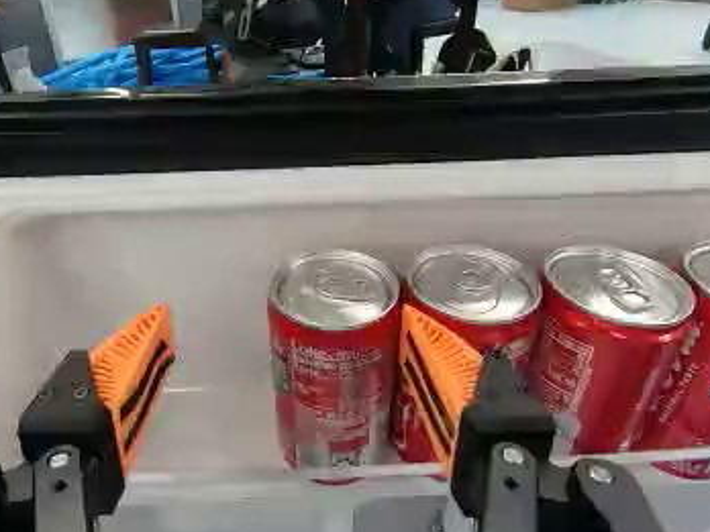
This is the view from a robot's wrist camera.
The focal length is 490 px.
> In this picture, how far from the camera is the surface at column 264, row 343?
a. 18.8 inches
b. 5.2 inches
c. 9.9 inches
c. 9.9 inches
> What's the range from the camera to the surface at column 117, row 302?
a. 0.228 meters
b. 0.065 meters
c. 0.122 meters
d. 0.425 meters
a. 0.228 meters
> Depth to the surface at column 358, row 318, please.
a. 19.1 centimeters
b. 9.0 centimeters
a. 19.1 centimeters
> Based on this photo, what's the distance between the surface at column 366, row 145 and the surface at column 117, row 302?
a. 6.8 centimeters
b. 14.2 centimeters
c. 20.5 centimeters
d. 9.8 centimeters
b. 14.2 centimeters
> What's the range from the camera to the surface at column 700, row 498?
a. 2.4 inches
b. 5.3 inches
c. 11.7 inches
c. 11.7 inches
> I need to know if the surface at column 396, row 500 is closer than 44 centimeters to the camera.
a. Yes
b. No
a. Yes
